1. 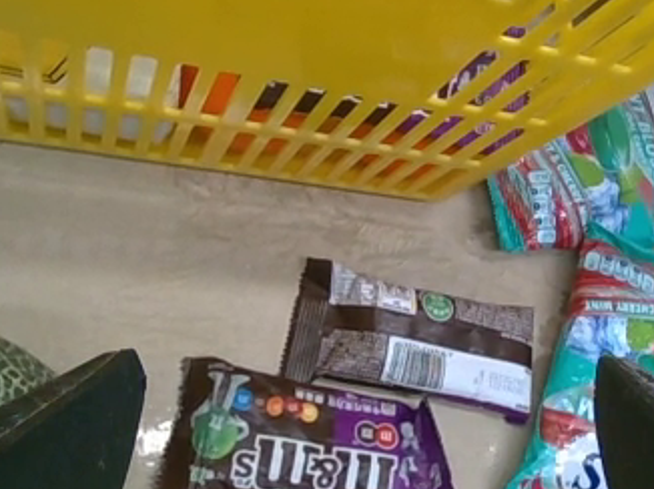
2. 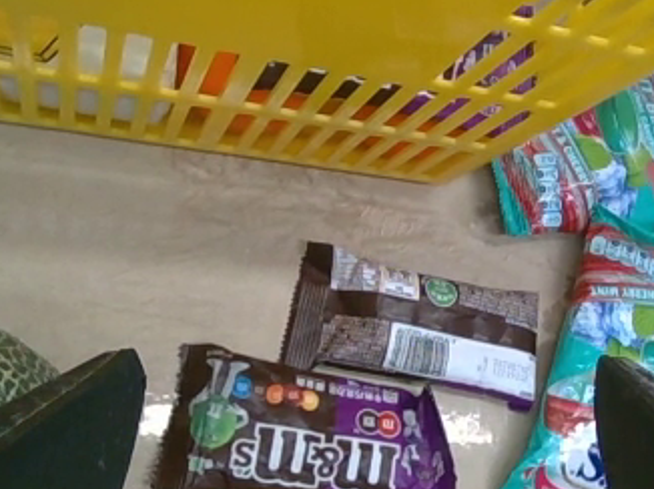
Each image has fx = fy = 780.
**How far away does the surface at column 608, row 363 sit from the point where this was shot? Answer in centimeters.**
Around 13.4 cm.

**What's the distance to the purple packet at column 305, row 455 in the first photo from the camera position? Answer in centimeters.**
Its depth is about 33.8 cm.

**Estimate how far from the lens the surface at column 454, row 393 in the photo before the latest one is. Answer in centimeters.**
Looks like 37.4 cm.

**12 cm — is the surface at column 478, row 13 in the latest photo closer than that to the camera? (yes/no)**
No.

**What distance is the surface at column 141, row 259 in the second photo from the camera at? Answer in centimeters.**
I'd say 35.6 cm.

